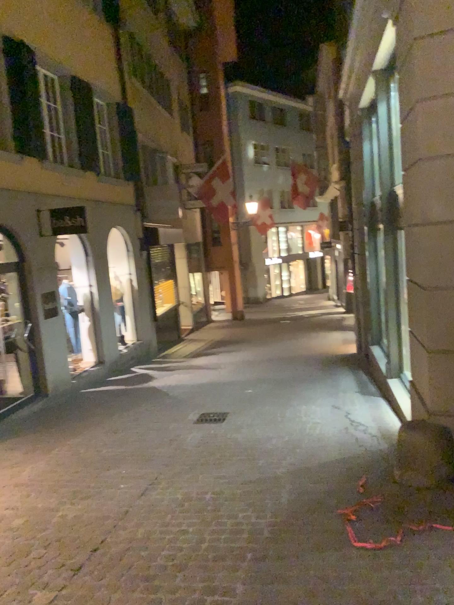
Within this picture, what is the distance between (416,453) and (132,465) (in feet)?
8.15

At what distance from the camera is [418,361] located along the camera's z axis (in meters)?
3.74

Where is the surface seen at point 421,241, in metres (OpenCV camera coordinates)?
(1.39, -0.39, 3.57)

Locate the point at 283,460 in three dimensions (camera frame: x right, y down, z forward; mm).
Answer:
(511, 1460, 4445)

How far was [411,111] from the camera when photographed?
11.9ft

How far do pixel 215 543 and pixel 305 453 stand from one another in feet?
5.37

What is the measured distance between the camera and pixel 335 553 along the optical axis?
9.41ft

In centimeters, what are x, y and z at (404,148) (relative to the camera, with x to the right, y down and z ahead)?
(133, -110, 375)

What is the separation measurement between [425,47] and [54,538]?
4197mm

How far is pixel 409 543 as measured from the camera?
2871 millimetres

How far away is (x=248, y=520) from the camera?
341 centimetres

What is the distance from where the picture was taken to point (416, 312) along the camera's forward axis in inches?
146

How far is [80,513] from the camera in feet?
12.3

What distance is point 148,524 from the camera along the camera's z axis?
3.48m

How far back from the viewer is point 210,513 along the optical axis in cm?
357
